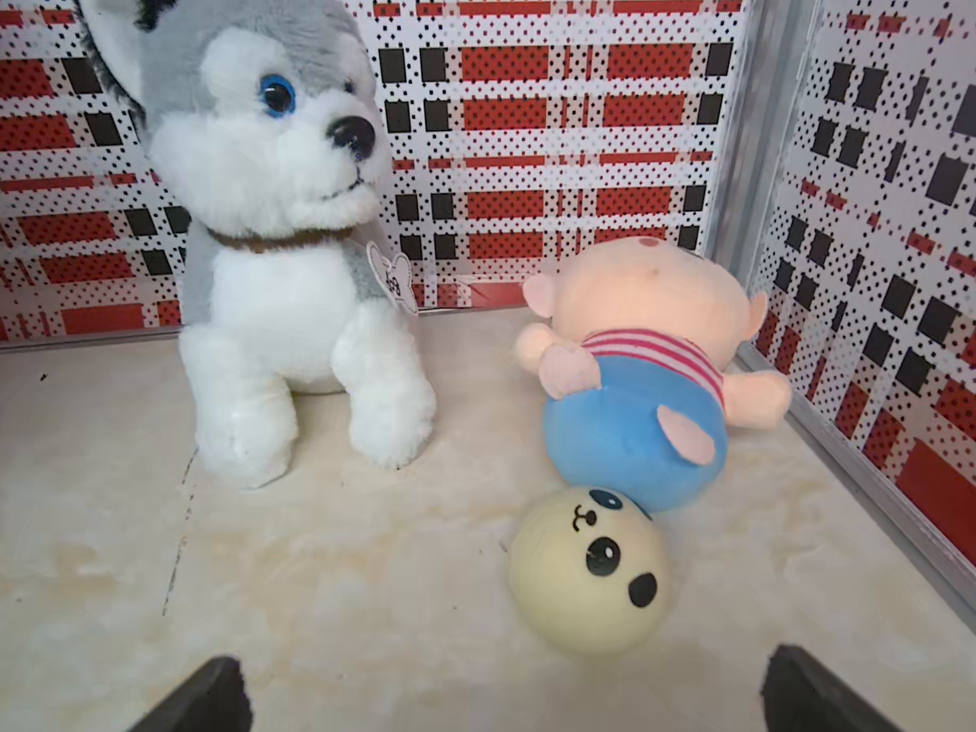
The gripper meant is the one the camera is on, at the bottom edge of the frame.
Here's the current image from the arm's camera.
<question>What's the vertical misalignment between the gripper heading and the husky plush at (x=265, y=209), seen in the wrist cam? Answer in millimeters. Answer in JSON. Count down as positive.</question>
<answer>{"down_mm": -48}</answer>
<question>How far do I shift left or right to line up with the cream ball toy at (x=591, y=573)? Answer in millimeters. Answer in JSON. Use signs: + is right.</question>
<answer>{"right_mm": 35}</answer>
<question>Depth of the cream ball toy at (x=591, y=573) from the viewer? Answer in millimeters. Answer in JSON.</question>
<answer>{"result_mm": 211}</answer>
<question>How far must I push the gripper forward so the fingertips line up with the husky plush at (x=265, y=209)? Answer in millimeters. Answer in JSON.</question>
<answer>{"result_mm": 189}</answer>
<question>How far across, left or right, is the doll at (x=633, y=384) from the jaws? Answer in millimeters. Answer in JSON. Use signs: + is right.</question>
<answer>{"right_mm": 60}</answer>
<question>Which side would I find the husky plush at (x=265, y=209) on relative to my fingers, left or right? Answer in JSON.</question>
<answer>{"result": "left"}</answer>
<question>How far should I advance the hand so its fingertips are level with the doll at (x=633, y=384)? Answer in millimeters. Answer in JSON.</question>
<answer>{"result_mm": 161}</answer>
